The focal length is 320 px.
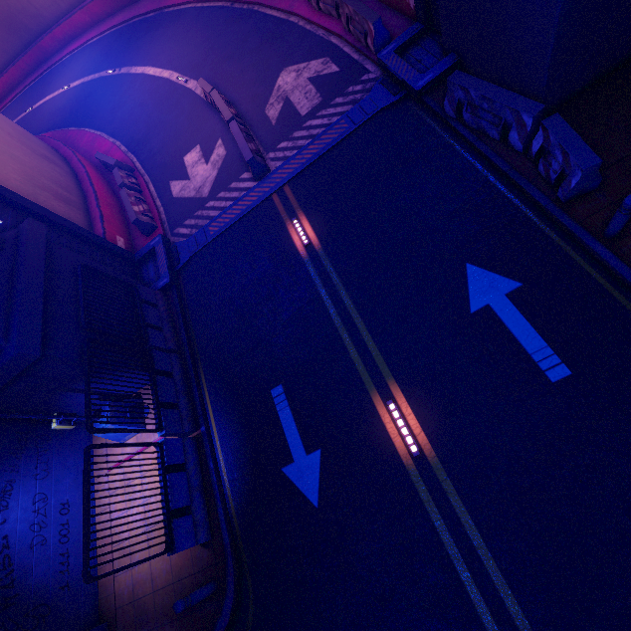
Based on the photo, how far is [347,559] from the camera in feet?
21.2

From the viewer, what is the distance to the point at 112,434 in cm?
948

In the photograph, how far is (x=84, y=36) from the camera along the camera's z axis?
27578mm

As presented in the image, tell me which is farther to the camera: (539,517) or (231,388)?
(231,388)

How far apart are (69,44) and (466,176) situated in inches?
1564

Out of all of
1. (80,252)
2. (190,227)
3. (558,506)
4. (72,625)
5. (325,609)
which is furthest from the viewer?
(190,227)

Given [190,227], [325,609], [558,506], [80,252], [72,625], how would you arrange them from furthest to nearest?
[190,227] > [80,252] > [72,625] > [325,609] > [558,506]

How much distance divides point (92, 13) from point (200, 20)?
16399mm

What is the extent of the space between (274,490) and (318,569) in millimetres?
1828

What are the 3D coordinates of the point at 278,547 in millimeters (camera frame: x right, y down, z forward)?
(-843, 5229, 7138)

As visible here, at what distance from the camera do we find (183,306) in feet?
36.4

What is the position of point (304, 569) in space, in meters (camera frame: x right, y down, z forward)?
(-0.25, 5.42, 6.76)

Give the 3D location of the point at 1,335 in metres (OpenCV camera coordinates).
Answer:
(-6.89, 0.45, 6.95)

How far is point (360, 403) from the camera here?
734 cm

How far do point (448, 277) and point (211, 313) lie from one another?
7.19 m

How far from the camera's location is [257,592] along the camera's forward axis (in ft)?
23.1

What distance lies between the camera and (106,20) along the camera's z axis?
1023 inches

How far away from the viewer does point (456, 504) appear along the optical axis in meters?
5.97

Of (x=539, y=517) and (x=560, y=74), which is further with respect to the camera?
(x=560, y=74)

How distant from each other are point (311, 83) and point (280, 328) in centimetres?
952

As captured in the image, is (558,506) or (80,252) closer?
(558,506)

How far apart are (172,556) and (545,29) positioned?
45.8 feet

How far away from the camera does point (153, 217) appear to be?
1351cm
